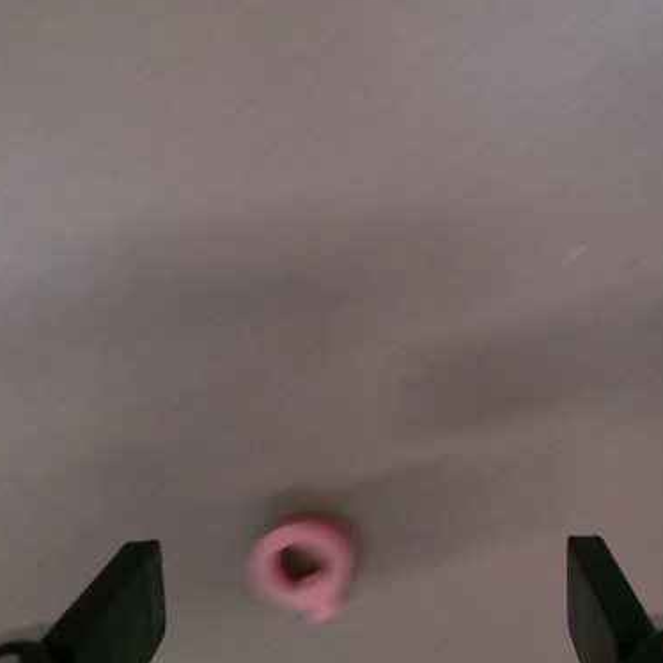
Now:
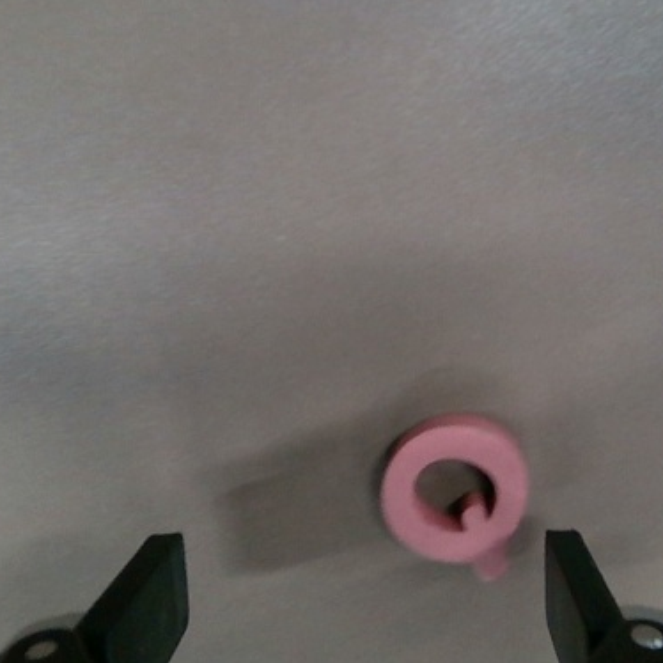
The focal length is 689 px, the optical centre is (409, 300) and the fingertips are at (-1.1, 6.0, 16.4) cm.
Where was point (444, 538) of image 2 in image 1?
[289, 594]
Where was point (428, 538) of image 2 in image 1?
[278, 593]
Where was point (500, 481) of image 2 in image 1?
[329, 560]
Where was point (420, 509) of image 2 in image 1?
[275, 574]
